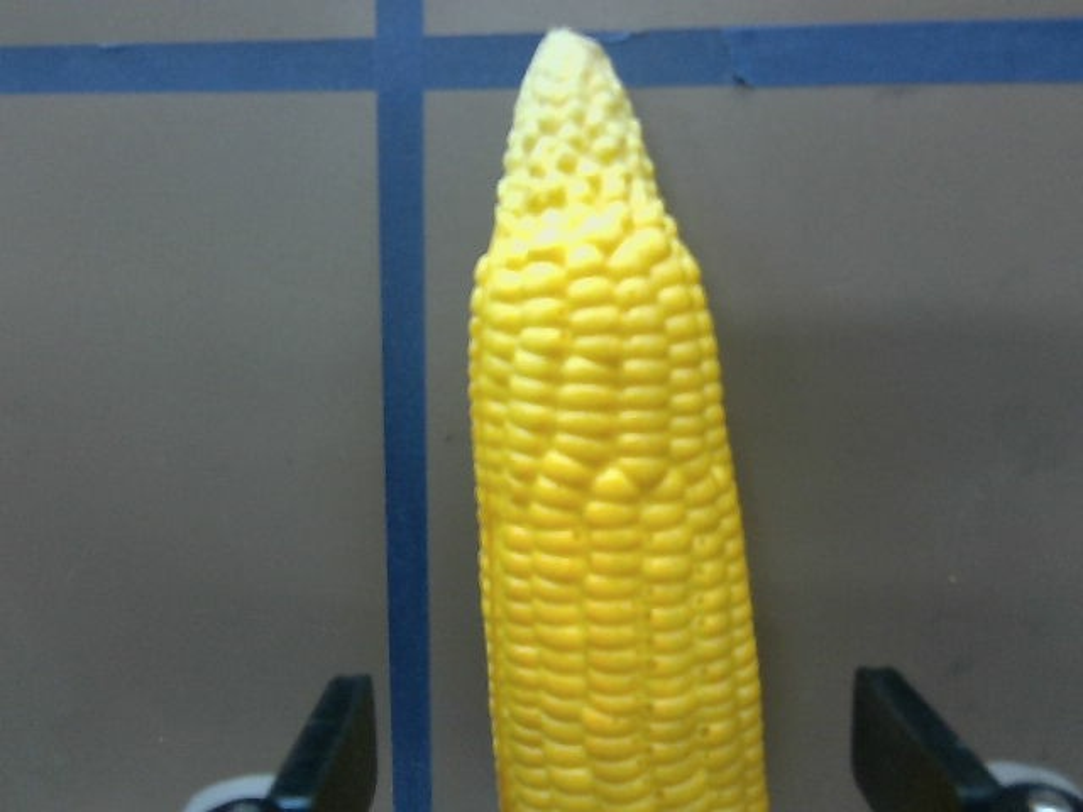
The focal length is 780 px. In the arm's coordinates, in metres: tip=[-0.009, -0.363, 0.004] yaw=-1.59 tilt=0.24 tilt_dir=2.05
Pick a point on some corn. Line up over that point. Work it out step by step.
Corn: at (618, 613)
Spot straight below the gripper: (612, 664)
Offset right in the picture ≈ 0.006 m
Offset up in the picture ≈ 0.035 m
Picture right, in the arm's axes = (cos(yaw), sin(yaw)) = (cos(-1.59), sin(-1.59)) = (-0.019, -1.000)
Picture up, in the arm's axes = (-sin(yaw), cos(yaw)) = (1.000, -0.019)
Move = offset right × picture right + offset up × picture up = 0.006 × (-0.019, -1.000) + 0.035 × (1.000, -0.019) = (0.035, -0.007) m
Target = tip + move = (-0.009, -0.363) + (0.035, -0.007) = (0.026, -0.370) m
Length of the move = √(0.035² + (-0.007)²) = 0.036 m
Lined up already (within 0.02 m)? 0.036 ≥ 0.02, so no
